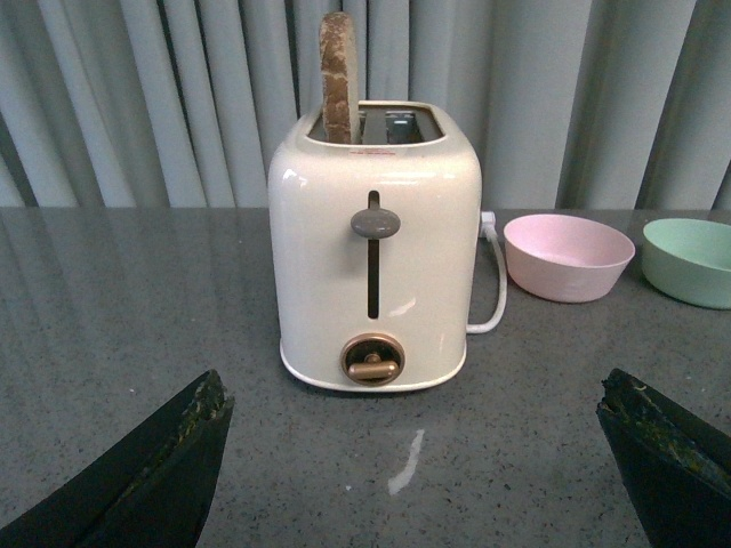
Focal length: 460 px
From where the picture was taken, the point at (586,251) is about 18.4 inches away.
In this image, the depth of the point at (347,500) is roughly 9.6 inches.
The depth of the point at (505,51) is 21.2 inches.
Given the point at (529,502) and the point at (113,332), the farther one from the lens is the point at (113,332).
The z-distance from the camera to the point at (49,81) is 22.4 inches.
